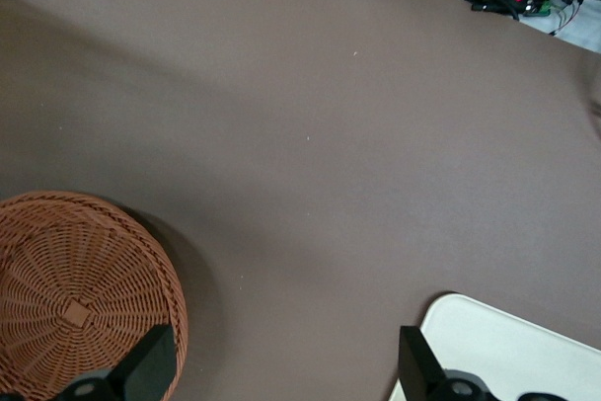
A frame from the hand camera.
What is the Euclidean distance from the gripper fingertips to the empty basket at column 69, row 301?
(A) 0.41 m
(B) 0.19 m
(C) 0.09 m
(A) 0.41 m
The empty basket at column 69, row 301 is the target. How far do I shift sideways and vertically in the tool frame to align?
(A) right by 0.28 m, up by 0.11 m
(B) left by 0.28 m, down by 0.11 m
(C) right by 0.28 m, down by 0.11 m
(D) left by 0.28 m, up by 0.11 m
(B) left by 0.28 m, down by 0.11 m
